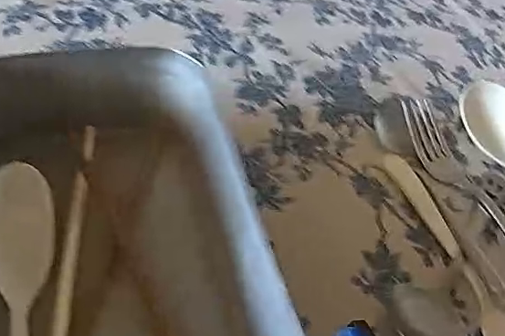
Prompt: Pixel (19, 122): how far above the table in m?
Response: 0.017

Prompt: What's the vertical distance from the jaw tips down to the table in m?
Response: 0.086

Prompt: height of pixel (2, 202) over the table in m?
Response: 0.022

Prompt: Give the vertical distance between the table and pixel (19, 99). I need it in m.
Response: 0.031

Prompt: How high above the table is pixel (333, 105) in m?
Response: 0.000

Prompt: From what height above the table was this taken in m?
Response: 0.205

